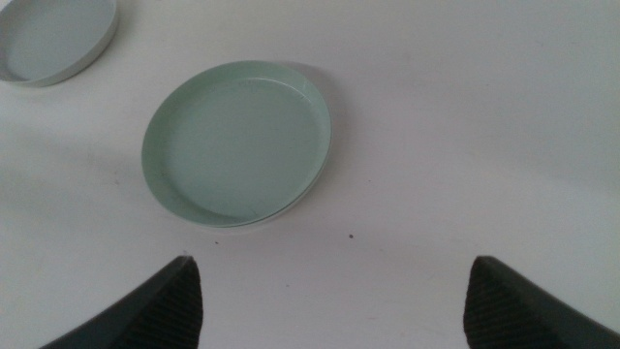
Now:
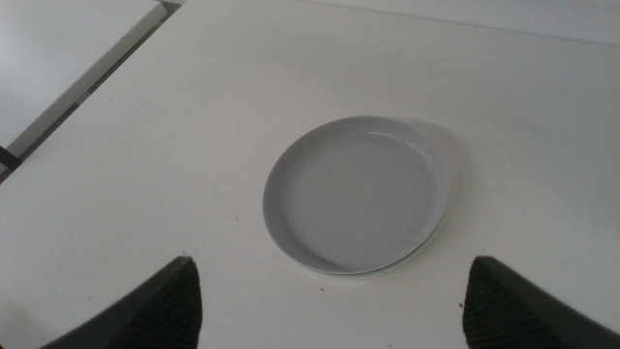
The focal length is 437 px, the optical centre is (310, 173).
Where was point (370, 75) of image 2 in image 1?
[247, 16]
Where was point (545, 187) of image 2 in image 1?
[419, 116]
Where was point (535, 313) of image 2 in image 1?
on the gripper
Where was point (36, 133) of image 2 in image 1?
out of view
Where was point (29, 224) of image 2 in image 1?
out of view
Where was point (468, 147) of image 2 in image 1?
[348, 85]
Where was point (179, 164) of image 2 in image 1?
[43, 130]
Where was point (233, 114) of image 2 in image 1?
[100, 69]
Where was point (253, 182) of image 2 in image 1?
[131, 142]
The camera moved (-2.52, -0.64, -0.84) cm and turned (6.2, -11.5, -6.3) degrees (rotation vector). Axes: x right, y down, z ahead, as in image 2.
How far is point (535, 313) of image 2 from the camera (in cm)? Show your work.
Match in image 1: it moves with the camera, so can't triangulate
Estimated depth ≈ 8.6 cm
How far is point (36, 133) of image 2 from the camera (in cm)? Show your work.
Match in image 1: out of view, so can't triangulate
Estimated depth ≈ 69.8 cm
